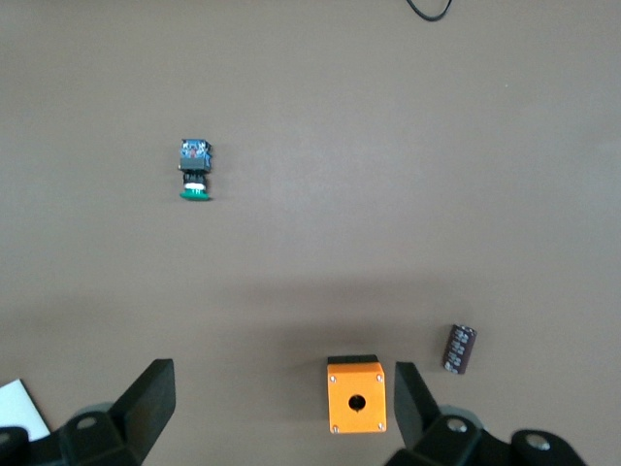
lens-to-black cylinder at (460, 348) distance (inches)	19.9
the green-capped button at (195, 170) depth (from camera) (inches)	19.8
estimated depth of the spot at (32, 107) (inches)	20.8
straight-line distance the black cylinder at (460, 348) to the spot at (239, 314) (inches)	12.2
the spot at (577, 164) range from camera (inches)	20.2
sensor-to-spot at (367, 78) distance (inches)	20.3
camera depth of the spot at (373, 51) (inches)	20.2
the spot at (239, 314) depth (inches)	21.1
